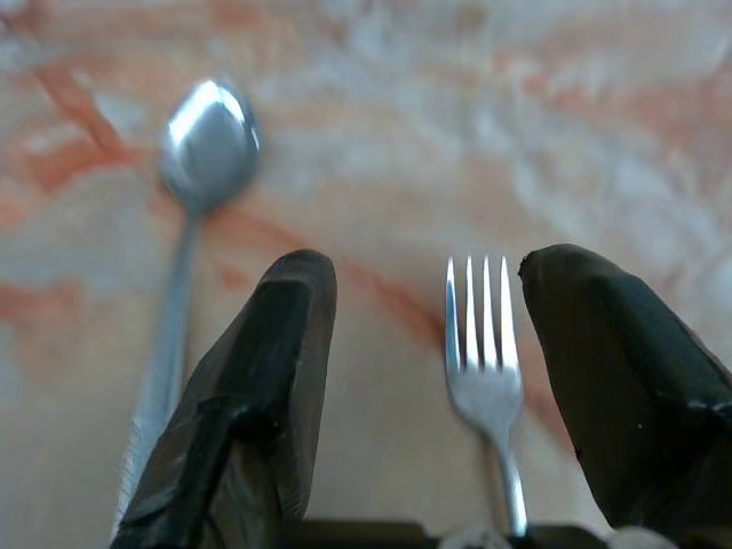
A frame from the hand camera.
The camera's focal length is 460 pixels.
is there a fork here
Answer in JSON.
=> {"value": true}
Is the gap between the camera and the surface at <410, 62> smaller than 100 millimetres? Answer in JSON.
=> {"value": false}
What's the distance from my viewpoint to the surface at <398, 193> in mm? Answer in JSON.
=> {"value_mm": 180}
